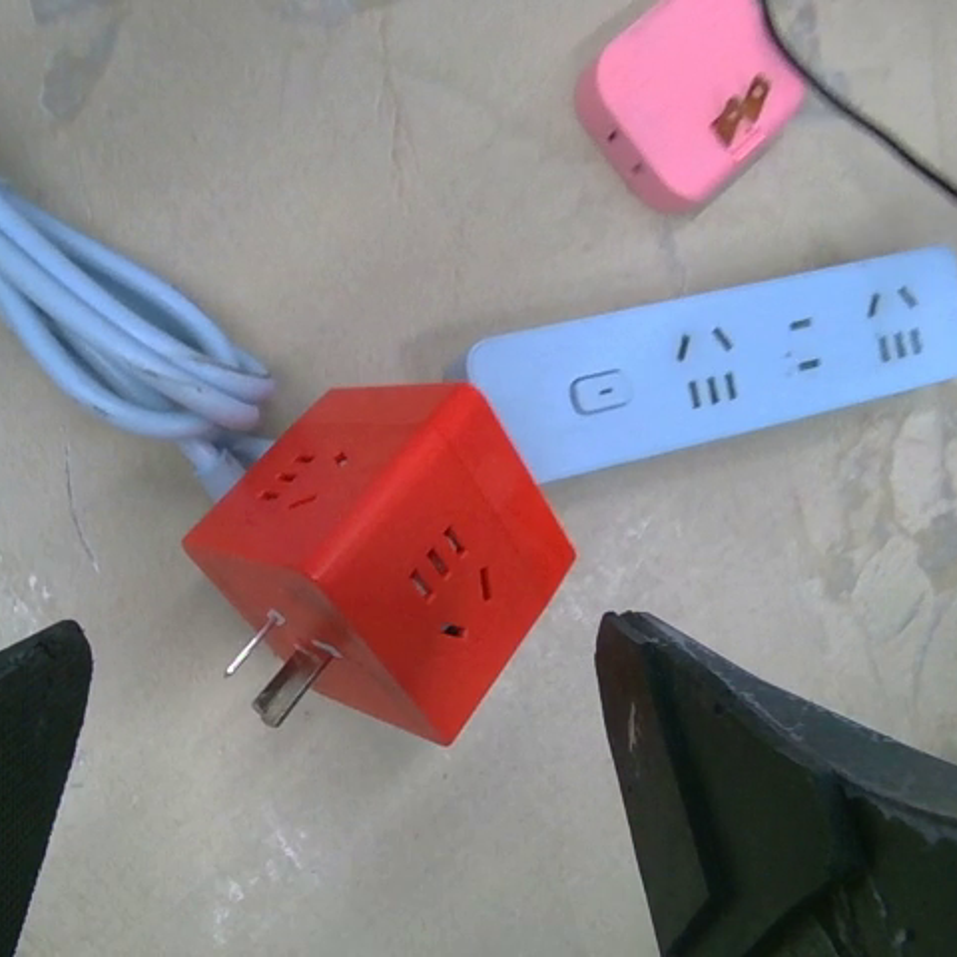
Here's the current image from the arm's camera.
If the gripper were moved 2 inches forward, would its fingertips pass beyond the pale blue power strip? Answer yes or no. no
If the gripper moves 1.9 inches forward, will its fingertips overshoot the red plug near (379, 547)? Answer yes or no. yes
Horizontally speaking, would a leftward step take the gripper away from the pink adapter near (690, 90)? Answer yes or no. yes
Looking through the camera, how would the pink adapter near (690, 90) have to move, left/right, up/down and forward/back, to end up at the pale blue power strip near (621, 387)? left by 1.1 inches / down by 3.7 inches / back by 0.9 inches
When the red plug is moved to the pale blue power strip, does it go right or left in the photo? right
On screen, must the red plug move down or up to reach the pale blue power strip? up
